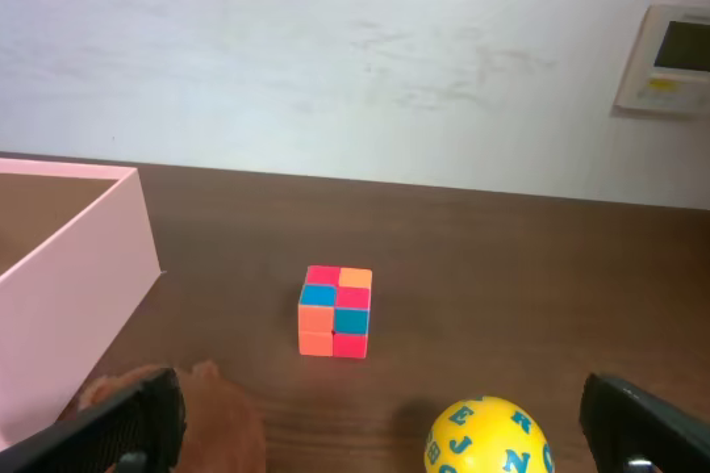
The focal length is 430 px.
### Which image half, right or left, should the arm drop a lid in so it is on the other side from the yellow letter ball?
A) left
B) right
A

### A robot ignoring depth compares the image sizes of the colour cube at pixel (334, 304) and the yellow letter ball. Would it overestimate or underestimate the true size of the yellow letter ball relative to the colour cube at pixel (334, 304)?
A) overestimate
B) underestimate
A

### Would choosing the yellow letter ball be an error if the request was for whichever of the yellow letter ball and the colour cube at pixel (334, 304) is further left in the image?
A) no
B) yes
B

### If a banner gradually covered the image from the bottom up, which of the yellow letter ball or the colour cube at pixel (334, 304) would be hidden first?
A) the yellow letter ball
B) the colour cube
A

